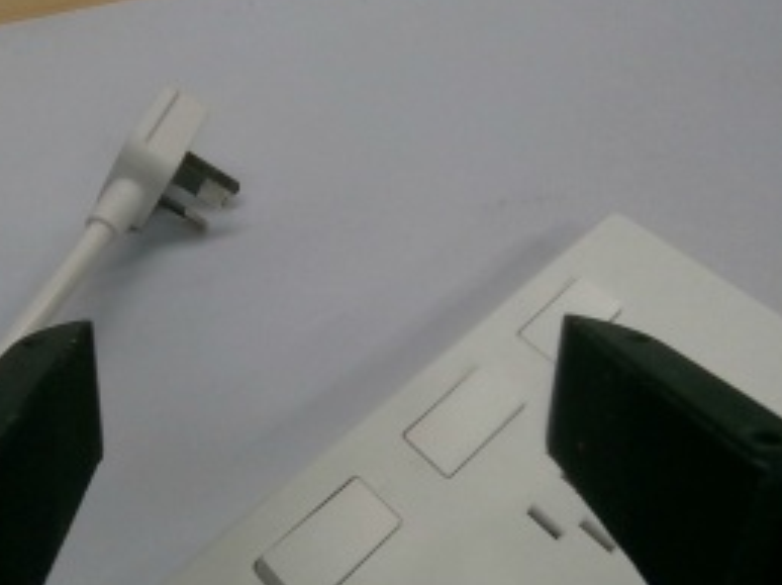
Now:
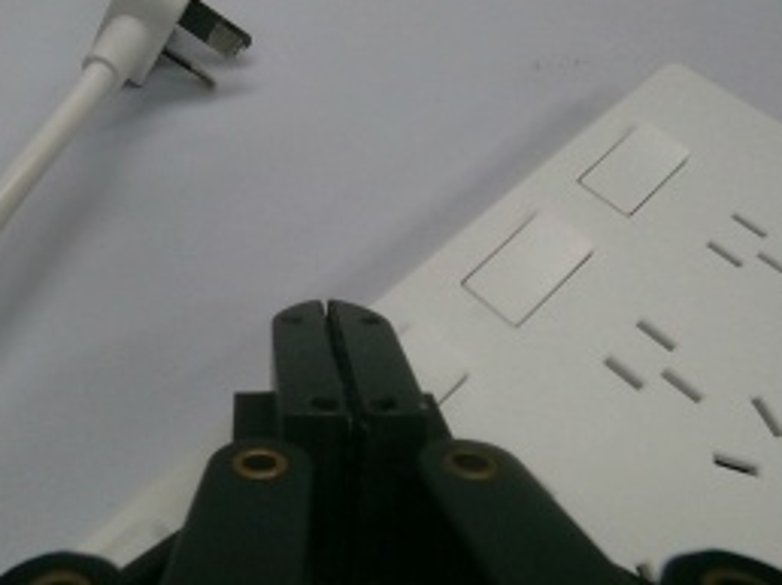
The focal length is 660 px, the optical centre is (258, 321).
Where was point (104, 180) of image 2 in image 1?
[103, 319]
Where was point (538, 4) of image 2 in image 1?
[508, 142]
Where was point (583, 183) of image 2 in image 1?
[522, 336]
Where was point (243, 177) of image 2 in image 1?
[226, 315]
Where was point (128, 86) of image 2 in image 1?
[130, 230]
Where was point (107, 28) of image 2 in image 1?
[108, 189]
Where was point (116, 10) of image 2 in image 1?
[116, 173]
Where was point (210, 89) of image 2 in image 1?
[202, 231]
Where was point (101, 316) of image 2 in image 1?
hidden
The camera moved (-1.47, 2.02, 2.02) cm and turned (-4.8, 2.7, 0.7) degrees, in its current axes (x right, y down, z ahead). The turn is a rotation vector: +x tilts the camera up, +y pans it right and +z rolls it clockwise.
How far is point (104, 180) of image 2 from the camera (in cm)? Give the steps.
Same point in image 1: (103, 319)
Lens distortion: small
With the camera's turn undone = (103, 319) rotated by (4.8, -2.7, -0.7) degrees = (69, 265)
Parallax in y = 265 − 180 = 85 px
Pixels from centre = 265 − 321 = -56 px
Depth = (focal length × move down − pixels from centre × move ahead) / parallax = (660 × 2.02 − (-56) × 2.02) / 85 = (1333.2 − (-113.12)) / 85 = 1446.32 / 85 = 17.0 cm
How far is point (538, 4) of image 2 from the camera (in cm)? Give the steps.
Same point in image 1: (508, 142)
Lens distortion: small
With the camera's turn undone = (508, 142) rotated by (4.8, -2.7, -0.7) degrees = (477, 82)
Parallax in y = 82 − 4 = 78 px
Pixels from centre = 82 − 321 = -239 px
Depth = (focal length × move down − pixels from centre × move ahead) / parallax = (660 × 2.02 − (-239) × 2.02) / 78 = (1333.2 − (-482.78)) / 78 = 1815.98 / 78 = 23.3 cm
